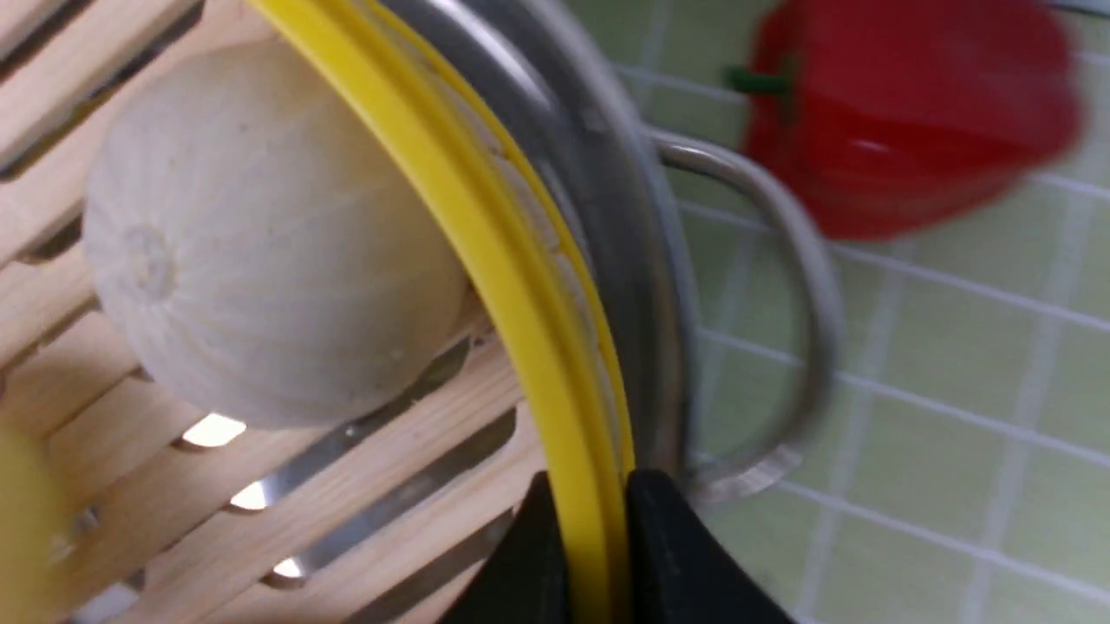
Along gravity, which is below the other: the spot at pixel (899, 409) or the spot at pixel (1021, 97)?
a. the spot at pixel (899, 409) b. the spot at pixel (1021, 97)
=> a
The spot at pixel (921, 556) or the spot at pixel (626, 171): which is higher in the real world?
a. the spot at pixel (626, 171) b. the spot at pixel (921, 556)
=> a
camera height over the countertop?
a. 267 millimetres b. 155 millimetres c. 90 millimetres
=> a
